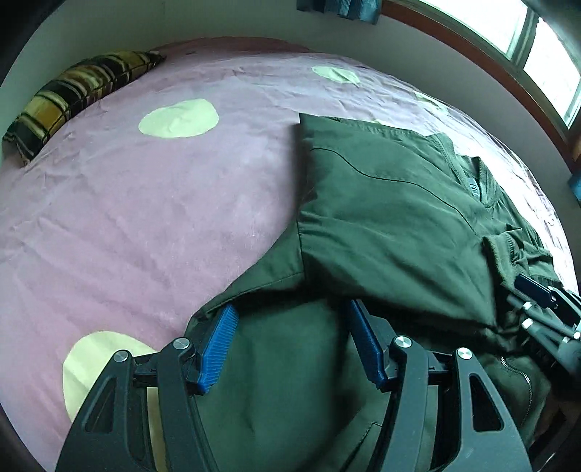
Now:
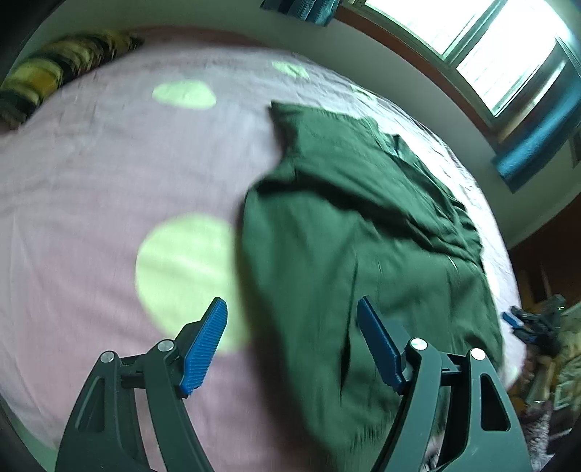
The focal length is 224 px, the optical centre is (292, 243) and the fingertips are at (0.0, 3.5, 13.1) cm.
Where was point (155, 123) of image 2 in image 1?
[121, 167]
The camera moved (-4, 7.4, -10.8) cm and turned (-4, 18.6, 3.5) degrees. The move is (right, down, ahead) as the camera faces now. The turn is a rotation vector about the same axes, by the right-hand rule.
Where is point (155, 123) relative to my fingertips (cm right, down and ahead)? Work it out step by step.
In image 1: (121, 167)
Lens distortion: too large to triangulate
Depth by eye ≈ 20.2 cm
Right of the camera ≈ -16.4 cm
Down from the camera ≈ -14.4 cm
From the fingertips = (right, down, depth) − fingertips = (-16.4, -14.4, 20.2) − (0.0, 3.5, 13.1) = (-16.4, -17.9, 7.1) cm
If I closed now, would that point be between the fingertips? no
